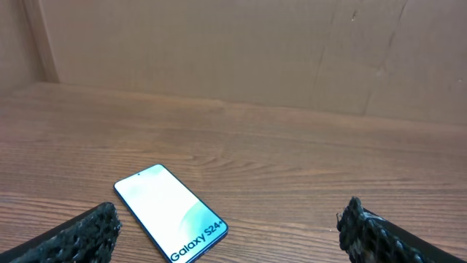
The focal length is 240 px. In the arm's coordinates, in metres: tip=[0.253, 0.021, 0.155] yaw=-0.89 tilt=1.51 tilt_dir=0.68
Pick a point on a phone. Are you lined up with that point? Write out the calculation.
Phone: pixel (184, 227)
Spot straight below the gripper: below the image
Error right in the image ≈ -0.042 m
Error up in the image ≈ 0.114 m
Image right, in the arm's axes = (cos(yaw), sin(yaw)) = (cos(-0.89), sin(-0.89)) = (0.629, -0.777)
Image up, in the arm's axes = (-sin(yaw), cos(yaw)) = (0.777, 0.629)
Move = error right × image right + error up × image up = -0.042 × (0.629, -0.777) + 0.114 × (0.777, 0.629) = (0.062, 0.104) m
Goal = tip + move = (0.253, 0.021) + (0.062, 0.104) = (0.315, 0.125) m
Distance to move = √(0.062² + 0.104²) = 0.121 m
Lined up (within 0.02 m)? 0.121 ≥ 0.02, so no
